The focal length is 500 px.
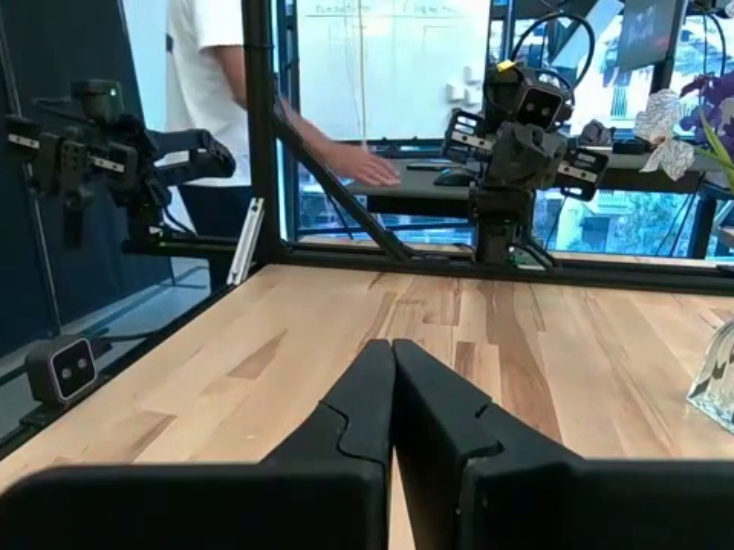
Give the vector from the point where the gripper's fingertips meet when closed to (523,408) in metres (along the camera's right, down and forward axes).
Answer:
(0.128, 0.097, 0.325)

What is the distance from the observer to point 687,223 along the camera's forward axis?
87.78 inches

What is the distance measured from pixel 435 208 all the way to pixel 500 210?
0.432 m

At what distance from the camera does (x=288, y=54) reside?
3083 mm

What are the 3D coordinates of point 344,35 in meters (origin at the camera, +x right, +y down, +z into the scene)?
(-0.139, -1.468, 3.040)

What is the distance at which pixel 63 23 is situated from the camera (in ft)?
7.303

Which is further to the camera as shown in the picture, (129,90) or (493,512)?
(129,90)

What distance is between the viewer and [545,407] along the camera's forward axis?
437 mm

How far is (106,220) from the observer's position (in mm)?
2636

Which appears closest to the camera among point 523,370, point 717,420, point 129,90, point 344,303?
point 717,420

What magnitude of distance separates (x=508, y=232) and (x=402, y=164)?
0.899 m

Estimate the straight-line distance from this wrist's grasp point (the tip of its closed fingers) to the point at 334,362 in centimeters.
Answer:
40.7

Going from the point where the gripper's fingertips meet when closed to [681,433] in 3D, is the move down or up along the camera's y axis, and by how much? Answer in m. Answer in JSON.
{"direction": "down", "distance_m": 0.109}

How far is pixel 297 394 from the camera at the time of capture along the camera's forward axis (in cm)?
44.7

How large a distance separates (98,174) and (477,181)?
580 millimetres

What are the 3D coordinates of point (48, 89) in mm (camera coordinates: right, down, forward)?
(-1453, -846, 2192)

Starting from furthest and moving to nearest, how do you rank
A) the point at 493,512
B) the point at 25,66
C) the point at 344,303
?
the point at 25,66 → the point at 344,303 → the point at 493,512

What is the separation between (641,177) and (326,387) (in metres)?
0.884

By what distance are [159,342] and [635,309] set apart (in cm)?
59.1

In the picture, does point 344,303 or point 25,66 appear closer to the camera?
point 344,303

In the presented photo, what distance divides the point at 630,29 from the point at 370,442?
4.901 ft

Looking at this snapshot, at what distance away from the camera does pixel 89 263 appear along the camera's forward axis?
2564 mm

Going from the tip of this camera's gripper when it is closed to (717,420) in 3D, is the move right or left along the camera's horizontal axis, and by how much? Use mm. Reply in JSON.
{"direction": "right", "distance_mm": 287}

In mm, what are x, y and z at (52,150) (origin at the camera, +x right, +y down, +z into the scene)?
(-448, -178, 688)

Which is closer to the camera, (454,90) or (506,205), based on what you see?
(506,205)

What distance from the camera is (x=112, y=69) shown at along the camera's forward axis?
8.356 feet

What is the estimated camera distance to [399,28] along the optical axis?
3.079 metres
